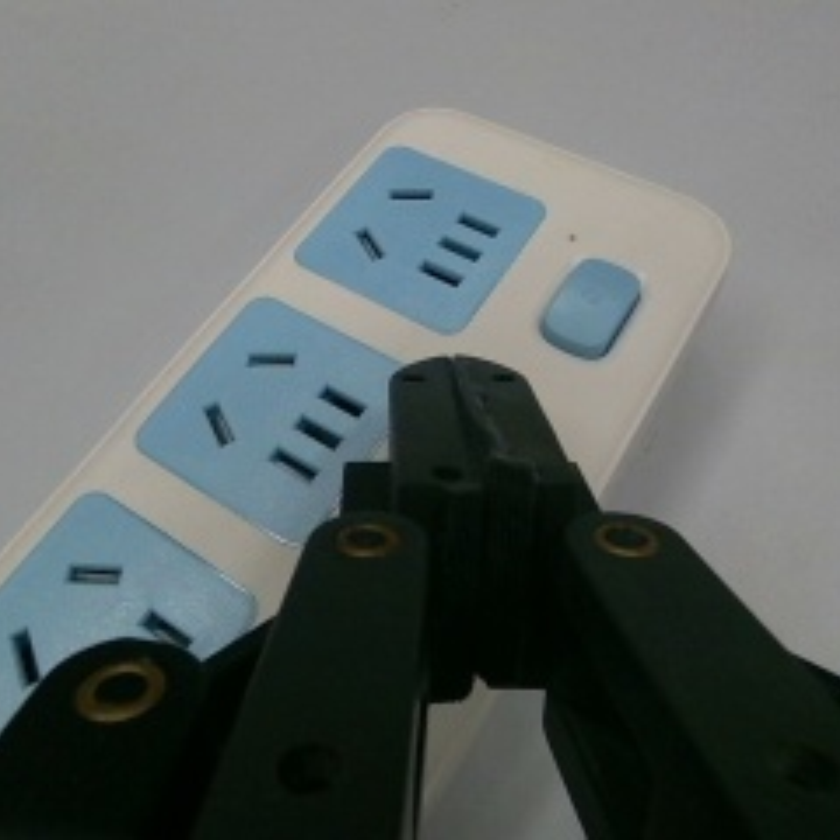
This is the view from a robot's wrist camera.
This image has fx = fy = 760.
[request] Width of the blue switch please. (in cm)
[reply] Roughly 1.2 cm
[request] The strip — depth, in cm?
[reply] Roughly 11.8 cm
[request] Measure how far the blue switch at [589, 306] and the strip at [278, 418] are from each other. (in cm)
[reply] Roughly 5.3 cm
